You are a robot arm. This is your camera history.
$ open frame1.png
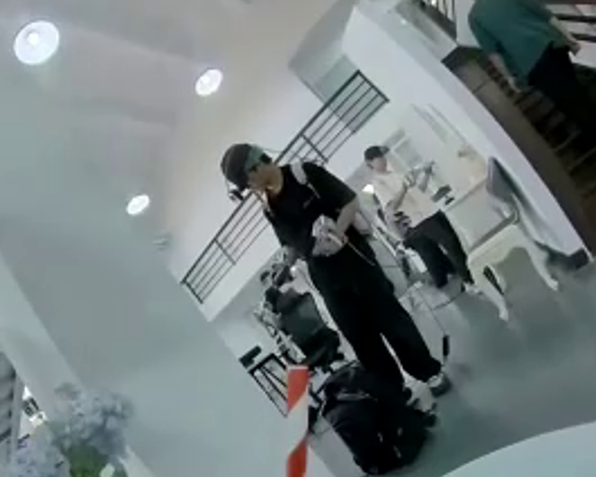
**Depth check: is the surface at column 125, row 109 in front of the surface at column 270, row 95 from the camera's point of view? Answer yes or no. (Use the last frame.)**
yes

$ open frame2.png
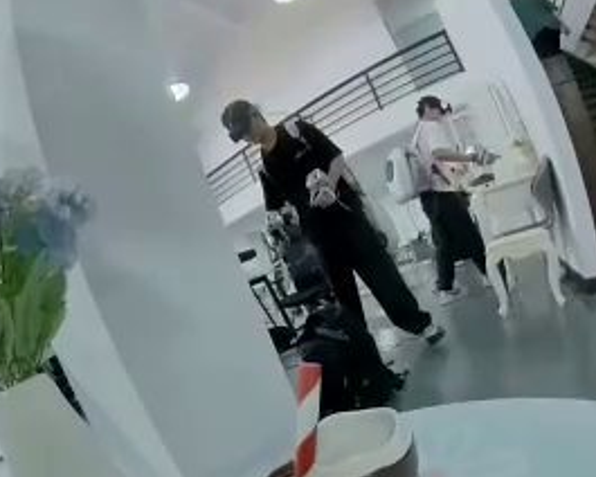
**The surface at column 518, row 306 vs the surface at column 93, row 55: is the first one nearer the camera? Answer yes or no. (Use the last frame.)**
no

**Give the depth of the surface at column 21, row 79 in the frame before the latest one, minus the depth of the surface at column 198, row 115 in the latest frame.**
-535 centimetres

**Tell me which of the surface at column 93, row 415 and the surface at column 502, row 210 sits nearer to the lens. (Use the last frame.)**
the surface at column 93, row 415

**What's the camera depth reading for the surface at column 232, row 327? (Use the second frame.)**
48 centimetres

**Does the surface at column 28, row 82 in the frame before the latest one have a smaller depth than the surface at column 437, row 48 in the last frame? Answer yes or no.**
yes

